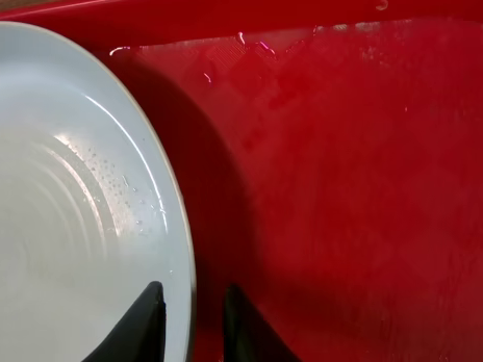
If you read the photo like a line of Hebrew text, does the wet tray @ <384, 175> come after or before the middle? before
A crop window starts centred on the image; to move it farther from the wet tray @ <384, 175>, should it slide left or right? left
Which border of the frame, left or right, lies nearest the plate @ <21, 197>? left
